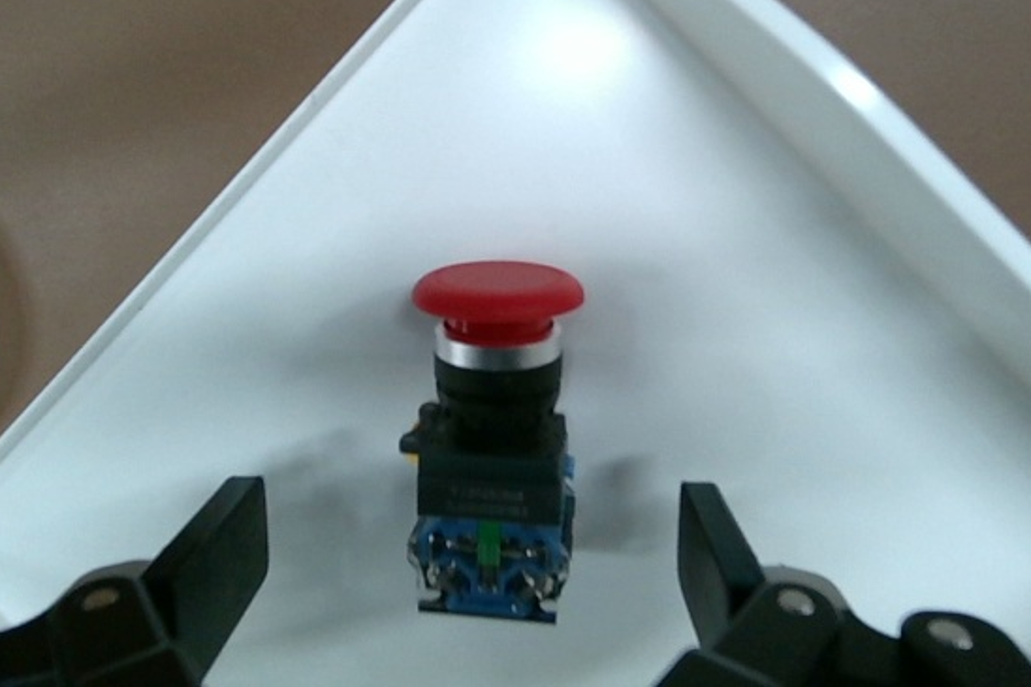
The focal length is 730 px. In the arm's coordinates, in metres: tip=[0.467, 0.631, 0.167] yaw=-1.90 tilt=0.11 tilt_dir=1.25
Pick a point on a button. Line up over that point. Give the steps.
Button: pixel (490, 433)
Where the gripper would land: (485, 486)
Offset right in the picture ≈ 0.001 m
Offset up in the picture ≈ 0.011 m
Picture right, in the arm's axes = (cos(yaw), sin(yaw)) = (cos(-1.90), sin(-1.90)) = (-0.323, -0.946)
Picture up, in the arm's axes = (-sin(yaw), cos(yaw)) = (0.946, -0.323)
Move = offset right × picture right + offset up × picture up = 0.001 × (-0.323, -0.946) + 0.011 × (0.946, -0.323) = (0.010, -0.004) m
Goal = tip + move = (0.467, 0.631) + (0.010, -0.004) = (0.477, 0.627) m
Distance to move = √(0.010² + (-0.004)²) = 0.011 m
Lined up to begin with (within 0.02 m)? 0.011 < 0.02, so yes
